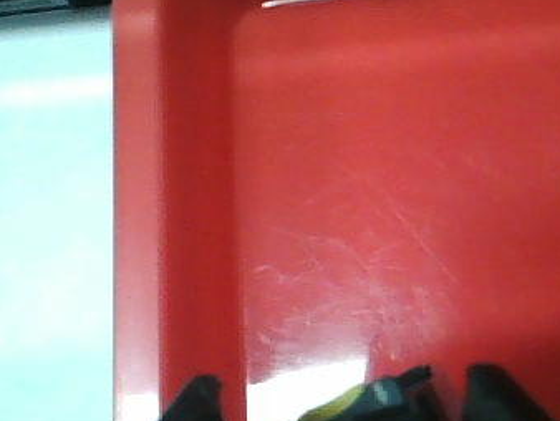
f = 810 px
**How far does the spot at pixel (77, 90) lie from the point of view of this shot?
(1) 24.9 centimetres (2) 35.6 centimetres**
1

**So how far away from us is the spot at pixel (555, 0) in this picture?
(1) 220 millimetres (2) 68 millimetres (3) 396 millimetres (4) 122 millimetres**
1

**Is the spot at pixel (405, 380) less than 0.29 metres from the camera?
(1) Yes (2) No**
1

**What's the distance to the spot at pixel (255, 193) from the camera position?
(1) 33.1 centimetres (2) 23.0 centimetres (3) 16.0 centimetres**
2

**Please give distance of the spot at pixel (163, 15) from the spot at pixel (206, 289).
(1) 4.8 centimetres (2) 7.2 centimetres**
2

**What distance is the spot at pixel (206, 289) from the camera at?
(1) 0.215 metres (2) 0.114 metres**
1

